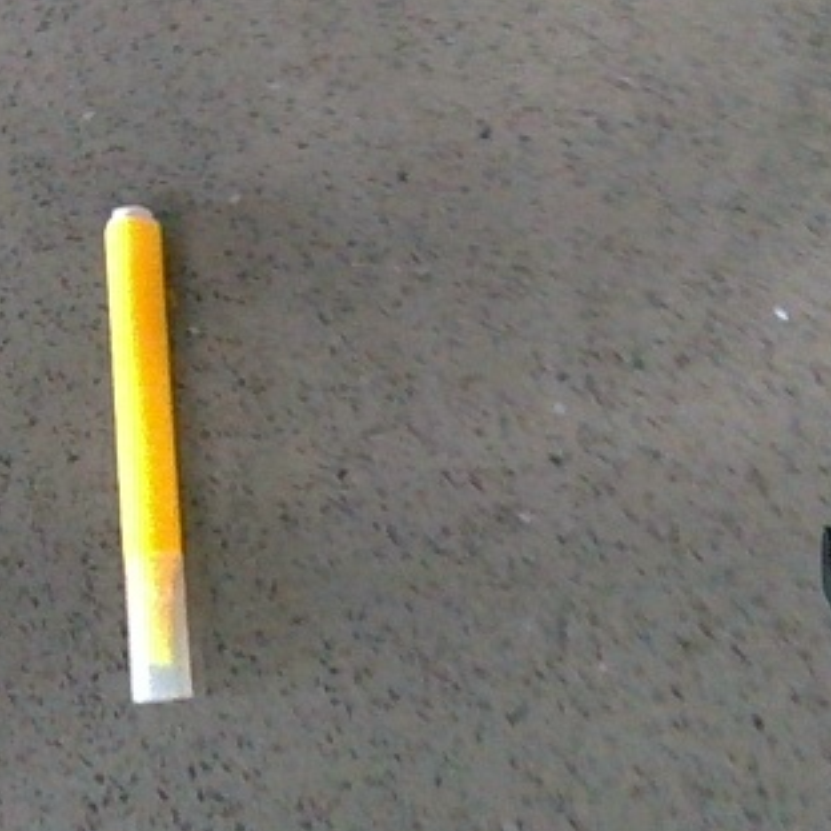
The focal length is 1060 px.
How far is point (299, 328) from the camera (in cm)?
29.6
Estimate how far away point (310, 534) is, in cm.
27.6
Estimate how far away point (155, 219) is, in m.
0.31
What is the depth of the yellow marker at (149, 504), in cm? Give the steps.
Actual size ≈ 13.4 cm
Opposite edges: (130, 208), (162, 699)
Size in the image = √((162 - 130)² + (699 - 208)²) = 492 px
Depth = focal length × actual size / size in the image = 1060 × 13.4 / 492 = 28.9 cm
